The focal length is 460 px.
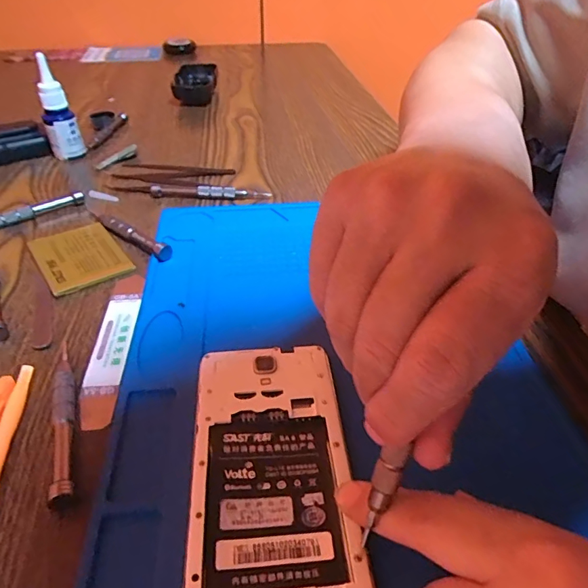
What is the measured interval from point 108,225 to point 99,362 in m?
0.15

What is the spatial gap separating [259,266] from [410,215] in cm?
20.1

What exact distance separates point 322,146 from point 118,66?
46.0cm

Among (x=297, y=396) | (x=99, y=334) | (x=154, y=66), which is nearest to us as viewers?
(x=297, y=396)

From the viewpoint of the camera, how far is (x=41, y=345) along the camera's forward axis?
0.27 m

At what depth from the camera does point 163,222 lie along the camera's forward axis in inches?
14.86

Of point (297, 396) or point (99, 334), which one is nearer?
point (297, 396)

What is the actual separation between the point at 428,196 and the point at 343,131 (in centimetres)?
44.5

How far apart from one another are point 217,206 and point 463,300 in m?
0.30

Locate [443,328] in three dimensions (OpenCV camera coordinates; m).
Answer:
(0.043, 0.010, 0.134)

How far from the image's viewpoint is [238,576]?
17.4 centimetres

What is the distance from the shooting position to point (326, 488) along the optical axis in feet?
0.66

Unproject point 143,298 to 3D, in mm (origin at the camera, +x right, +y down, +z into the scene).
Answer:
(-99, 3, 302)

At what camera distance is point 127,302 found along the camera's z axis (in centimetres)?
29.7

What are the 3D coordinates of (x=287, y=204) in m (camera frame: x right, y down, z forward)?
(-0.006, -0.078, 0.400)

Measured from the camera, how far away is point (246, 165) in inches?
18.37

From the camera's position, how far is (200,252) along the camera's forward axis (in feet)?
1.14

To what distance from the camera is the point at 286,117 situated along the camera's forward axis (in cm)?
56.7

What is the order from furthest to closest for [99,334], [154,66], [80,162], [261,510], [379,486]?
1. [154,66]
2. [80,162]
3. [99,334]
4. [261,510]
5. [379,486]

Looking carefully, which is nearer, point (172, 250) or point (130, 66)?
point (172, 250)

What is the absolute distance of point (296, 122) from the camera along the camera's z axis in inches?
22.02

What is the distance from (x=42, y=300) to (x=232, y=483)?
0.628 ft

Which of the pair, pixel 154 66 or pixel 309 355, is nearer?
pixel 309 355
